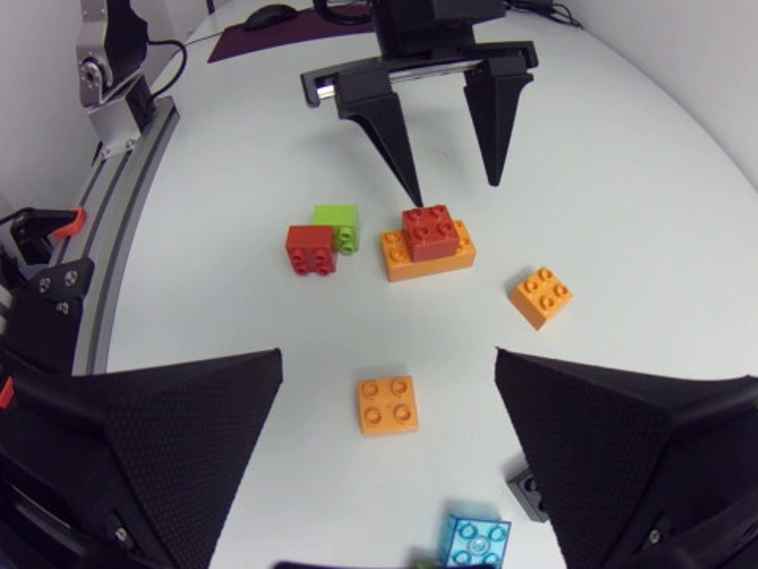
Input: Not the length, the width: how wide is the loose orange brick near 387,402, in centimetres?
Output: 3.2 cm
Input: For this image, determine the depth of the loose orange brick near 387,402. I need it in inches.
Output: 7.4 in
